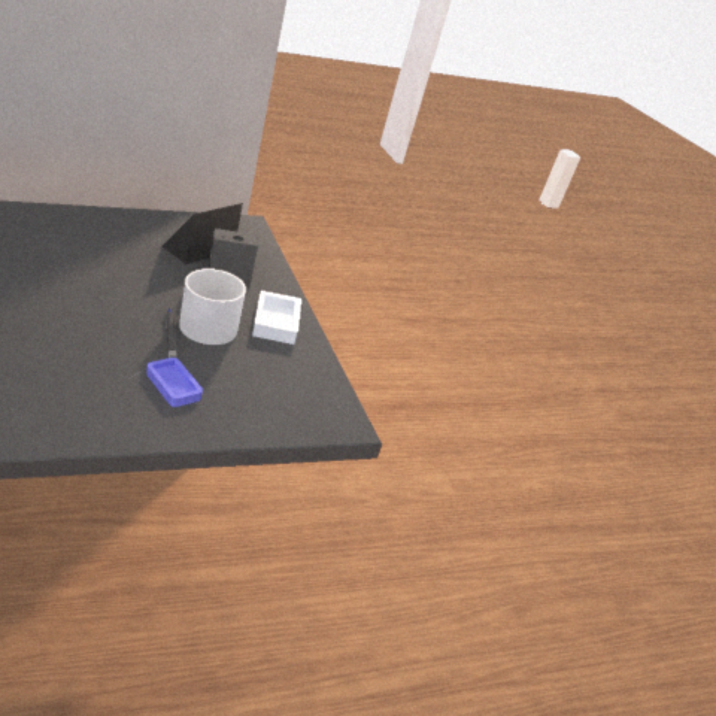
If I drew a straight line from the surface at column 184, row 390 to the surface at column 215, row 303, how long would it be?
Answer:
14 cm.
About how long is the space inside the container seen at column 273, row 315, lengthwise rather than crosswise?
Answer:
8 cm.
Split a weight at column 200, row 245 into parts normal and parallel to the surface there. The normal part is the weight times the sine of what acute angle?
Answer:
0 degrees.
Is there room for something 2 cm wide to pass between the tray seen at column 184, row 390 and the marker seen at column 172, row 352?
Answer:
No.
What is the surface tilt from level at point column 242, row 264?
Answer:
90 degrees.
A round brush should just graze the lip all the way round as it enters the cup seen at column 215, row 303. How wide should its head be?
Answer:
8 cm.
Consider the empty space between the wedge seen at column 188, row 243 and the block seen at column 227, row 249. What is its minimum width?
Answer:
3 cm.
